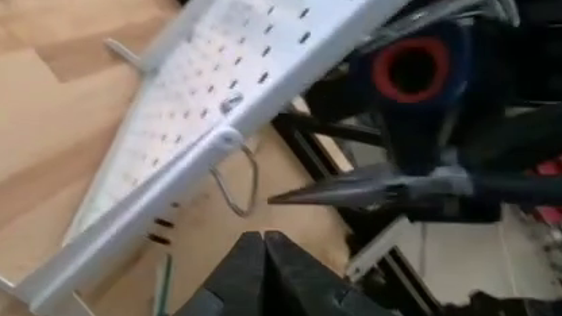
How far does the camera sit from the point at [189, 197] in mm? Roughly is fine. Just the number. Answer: 472
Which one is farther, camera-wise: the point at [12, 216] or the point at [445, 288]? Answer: point at [445, 288]
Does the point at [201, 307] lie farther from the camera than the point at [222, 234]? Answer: no
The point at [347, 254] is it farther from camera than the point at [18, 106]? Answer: yes
